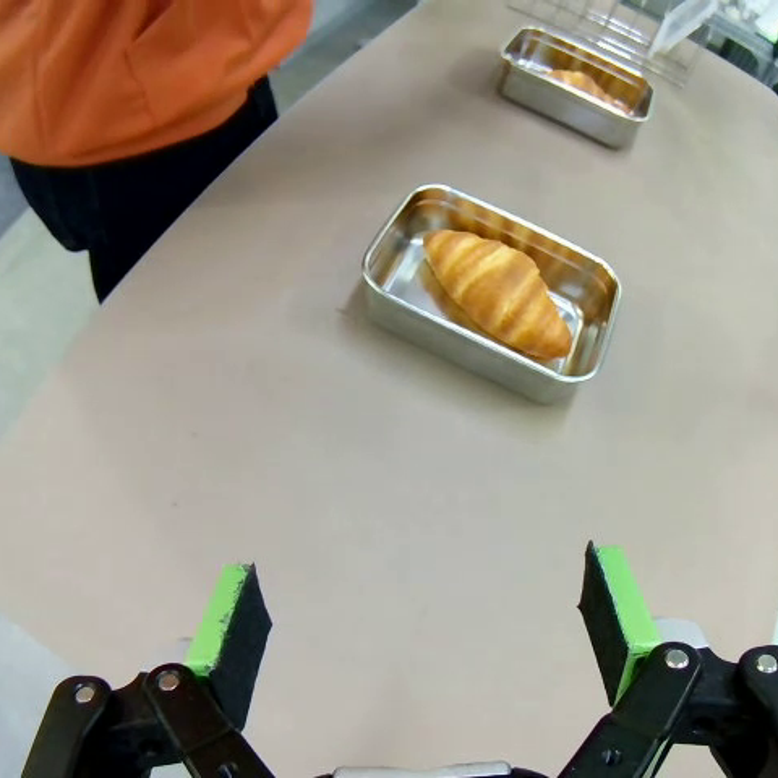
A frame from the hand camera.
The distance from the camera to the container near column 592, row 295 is 47.2 centimeters.
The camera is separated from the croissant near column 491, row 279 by 43.1 centimeters.
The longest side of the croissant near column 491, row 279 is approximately 14.2 centimeters.
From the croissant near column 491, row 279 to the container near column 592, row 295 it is 10.0 centimeters.
